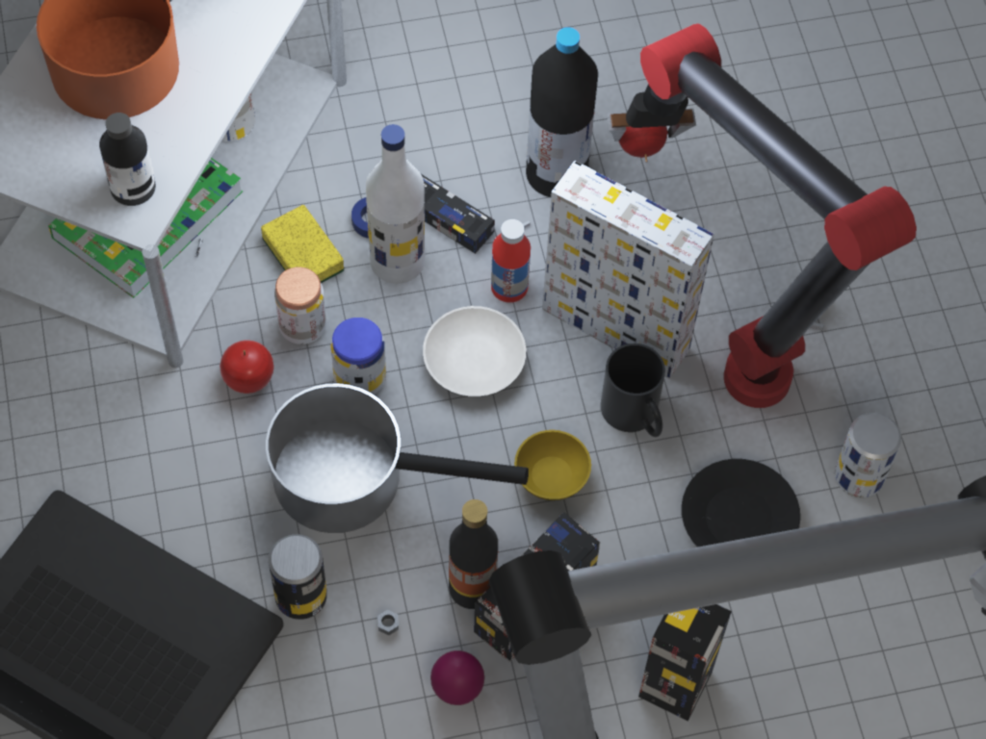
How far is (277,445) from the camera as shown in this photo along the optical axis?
271.5cm

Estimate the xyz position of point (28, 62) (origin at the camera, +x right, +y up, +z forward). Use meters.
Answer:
(-0.599, 0.397, 2.700)

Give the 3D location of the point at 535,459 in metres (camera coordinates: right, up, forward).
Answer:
(0.056, -0.118, 2.744)

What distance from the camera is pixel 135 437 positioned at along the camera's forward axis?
2.754 metres

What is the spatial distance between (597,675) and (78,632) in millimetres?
649

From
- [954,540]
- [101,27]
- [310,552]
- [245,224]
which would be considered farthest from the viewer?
[245,224]

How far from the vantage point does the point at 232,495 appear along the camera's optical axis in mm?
2717

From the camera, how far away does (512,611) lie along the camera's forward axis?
1875mm

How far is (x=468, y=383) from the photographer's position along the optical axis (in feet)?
9.179

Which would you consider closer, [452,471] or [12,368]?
[452,471]

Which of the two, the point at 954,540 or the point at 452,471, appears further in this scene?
the point at 452,471

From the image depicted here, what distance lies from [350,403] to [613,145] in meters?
0.578

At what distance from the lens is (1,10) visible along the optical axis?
3.088 m

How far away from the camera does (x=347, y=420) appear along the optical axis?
9.078ft

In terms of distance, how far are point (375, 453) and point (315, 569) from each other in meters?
0.254

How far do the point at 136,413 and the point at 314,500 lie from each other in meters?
0.315

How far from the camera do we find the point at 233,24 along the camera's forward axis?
2736 mm
